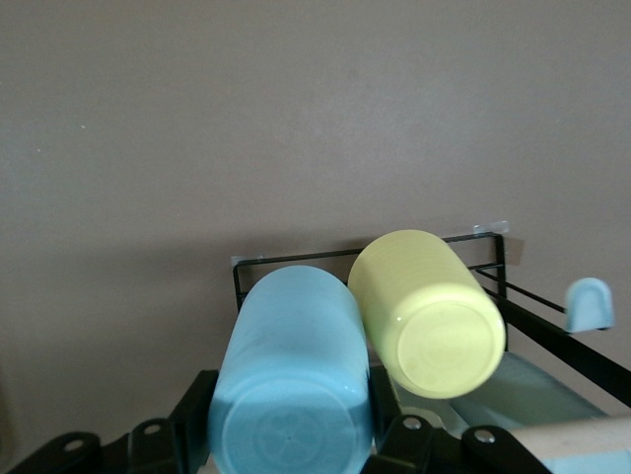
Operator: Can you see the light blue tapered plastic cup? (yes/no)
Robot: yes
Operator: Is there a free blue-tipped peg in this image? (yes/no)
Robot: yes
